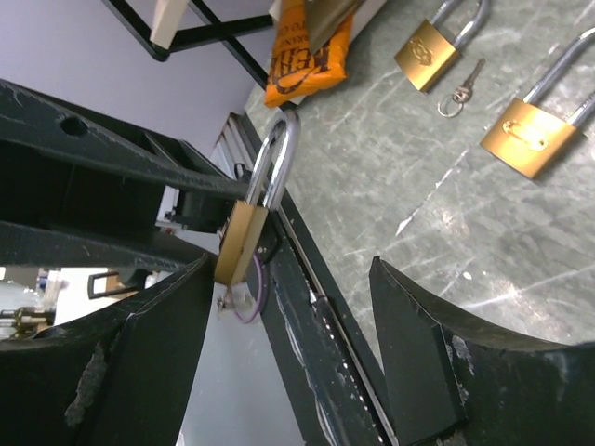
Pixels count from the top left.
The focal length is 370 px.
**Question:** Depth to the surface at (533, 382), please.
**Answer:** 4.7 cm from the camera.

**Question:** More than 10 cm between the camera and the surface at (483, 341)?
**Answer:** no

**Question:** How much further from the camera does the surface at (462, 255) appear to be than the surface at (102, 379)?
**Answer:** 25.4 cm, approximately.

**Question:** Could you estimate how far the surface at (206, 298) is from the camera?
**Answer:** Around 13.6 cm.

